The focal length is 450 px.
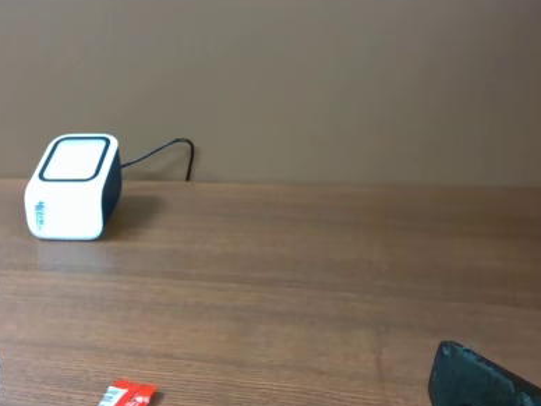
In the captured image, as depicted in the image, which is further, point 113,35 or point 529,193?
point 529,193

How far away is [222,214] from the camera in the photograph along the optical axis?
1.801ft

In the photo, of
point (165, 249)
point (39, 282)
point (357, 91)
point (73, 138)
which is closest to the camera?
point (39, 282)

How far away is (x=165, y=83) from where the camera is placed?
579mm

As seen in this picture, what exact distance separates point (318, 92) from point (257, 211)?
169mm

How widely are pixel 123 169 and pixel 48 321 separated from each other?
31.0 cm

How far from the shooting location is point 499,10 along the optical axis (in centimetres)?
53.4

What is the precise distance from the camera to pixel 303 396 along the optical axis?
317 mm

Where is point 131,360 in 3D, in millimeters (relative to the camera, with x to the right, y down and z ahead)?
(-106, 120, 336)

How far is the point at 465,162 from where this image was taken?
618mm

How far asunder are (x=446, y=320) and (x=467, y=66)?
1.054ft

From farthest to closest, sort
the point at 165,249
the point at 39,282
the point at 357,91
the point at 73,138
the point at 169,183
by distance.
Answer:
the point at 169,183 > the point at 357,91 > the point at 73,138 > the point at 165,249 > the point at 39,282

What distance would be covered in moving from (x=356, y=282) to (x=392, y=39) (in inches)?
11.68

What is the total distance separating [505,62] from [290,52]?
0.25 m

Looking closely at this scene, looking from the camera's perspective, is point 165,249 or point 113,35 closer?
point 165,249

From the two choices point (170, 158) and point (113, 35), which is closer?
point (113, 35)

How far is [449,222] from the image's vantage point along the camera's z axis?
54.0cm

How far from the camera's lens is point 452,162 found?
61.9cm

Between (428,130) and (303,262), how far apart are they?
26.5cm

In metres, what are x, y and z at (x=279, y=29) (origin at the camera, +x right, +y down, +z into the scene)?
(0.010, -0.208, 0.546)

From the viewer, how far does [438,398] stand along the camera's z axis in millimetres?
98

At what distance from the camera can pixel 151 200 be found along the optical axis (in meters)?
0.58

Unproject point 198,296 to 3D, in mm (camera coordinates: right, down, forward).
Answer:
(-66, 85, 408)
